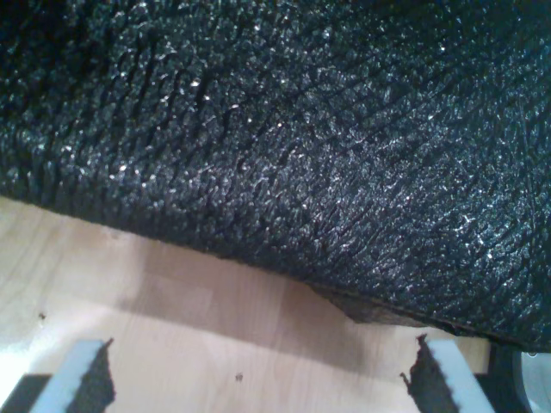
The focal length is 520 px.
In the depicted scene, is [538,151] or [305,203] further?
[538,151]

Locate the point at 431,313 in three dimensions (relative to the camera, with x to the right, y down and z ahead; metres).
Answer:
(0.073, 0.048, 0.248)

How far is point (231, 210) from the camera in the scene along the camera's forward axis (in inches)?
8.78

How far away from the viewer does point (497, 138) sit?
0.281 meters

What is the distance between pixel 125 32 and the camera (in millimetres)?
228

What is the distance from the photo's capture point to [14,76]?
20.8 cm

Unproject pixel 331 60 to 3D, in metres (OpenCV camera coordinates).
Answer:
(0.027, -0.074, 0.260)

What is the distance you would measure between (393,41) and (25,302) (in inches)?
9.39

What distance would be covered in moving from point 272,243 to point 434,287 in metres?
0.081

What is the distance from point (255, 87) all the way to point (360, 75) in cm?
5.7

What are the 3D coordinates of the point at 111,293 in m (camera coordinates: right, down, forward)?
(-0.092, 0.046, 0.294)

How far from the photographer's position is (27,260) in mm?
285

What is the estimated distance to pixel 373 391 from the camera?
0.327m

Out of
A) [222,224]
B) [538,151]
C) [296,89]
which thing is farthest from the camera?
[538,151]

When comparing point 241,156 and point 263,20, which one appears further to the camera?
point 263,20

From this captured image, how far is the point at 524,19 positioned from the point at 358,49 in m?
0.129

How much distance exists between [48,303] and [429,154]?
0.213 m

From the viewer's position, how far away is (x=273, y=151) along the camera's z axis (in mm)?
234

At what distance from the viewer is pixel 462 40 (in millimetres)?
299

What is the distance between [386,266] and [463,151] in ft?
0.252

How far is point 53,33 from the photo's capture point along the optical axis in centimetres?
21.8

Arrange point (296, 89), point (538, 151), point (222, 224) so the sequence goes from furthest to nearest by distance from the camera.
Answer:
1. point (538, 151)
2. point (296, 89)
3. point (222, 224)
